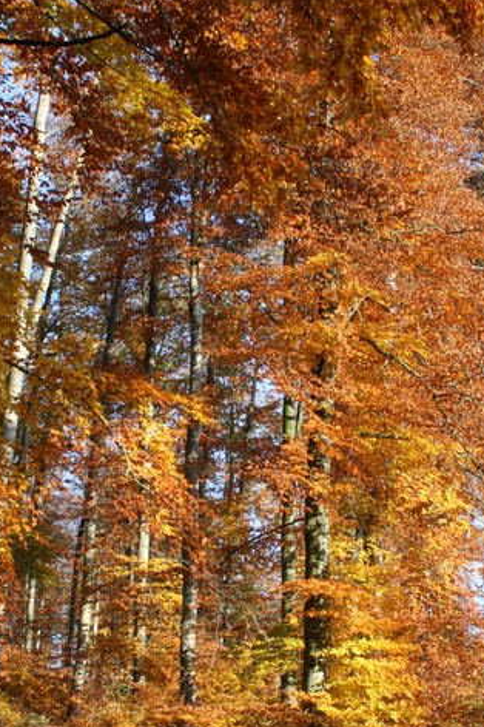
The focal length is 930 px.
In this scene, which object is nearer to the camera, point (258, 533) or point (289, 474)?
point (289, 474)

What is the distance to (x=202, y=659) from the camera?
54.6 ft

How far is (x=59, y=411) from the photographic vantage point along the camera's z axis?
8187mm

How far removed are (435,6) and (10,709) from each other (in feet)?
55.7

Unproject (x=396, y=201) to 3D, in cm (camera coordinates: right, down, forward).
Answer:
(177, -181, 1094)

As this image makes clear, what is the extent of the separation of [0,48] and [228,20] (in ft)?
12.4

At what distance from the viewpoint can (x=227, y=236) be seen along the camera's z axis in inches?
622

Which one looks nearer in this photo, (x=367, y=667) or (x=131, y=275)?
(x=367, y=667)

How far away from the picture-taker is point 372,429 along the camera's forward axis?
39.1 feet

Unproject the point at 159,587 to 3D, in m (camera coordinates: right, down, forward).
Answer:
(-1.51, 4.08, 16.60)

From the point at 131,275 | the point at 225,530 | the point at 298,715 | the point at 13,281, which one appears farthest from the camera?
the point at 131,275

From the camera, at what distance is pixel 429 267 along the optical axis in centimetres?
1104

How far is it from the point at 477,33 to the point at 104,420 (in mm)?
4351

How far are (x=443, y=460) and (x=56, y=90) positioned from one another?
6.11 m

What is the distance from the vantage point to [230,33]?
6.46 m

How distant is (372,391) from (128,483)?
3.71 meters

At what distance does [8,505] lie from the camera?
9.16 metres

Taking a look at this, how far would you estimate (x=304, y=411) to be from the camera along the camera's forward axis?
12.8m

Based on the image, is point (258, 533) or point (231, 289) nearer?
point (231, 289)

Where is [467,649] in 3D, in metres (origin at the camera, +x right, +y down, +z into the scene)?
(2.72, 3.42, 10.79)

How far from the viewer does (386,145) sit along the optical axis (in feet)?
36.3

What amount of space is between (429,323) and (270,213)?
286 centimetres

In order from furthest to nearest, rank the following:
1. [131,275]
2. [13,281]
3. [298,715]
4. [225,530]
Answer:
[131,275], [225,530], [298,715], [13,281]
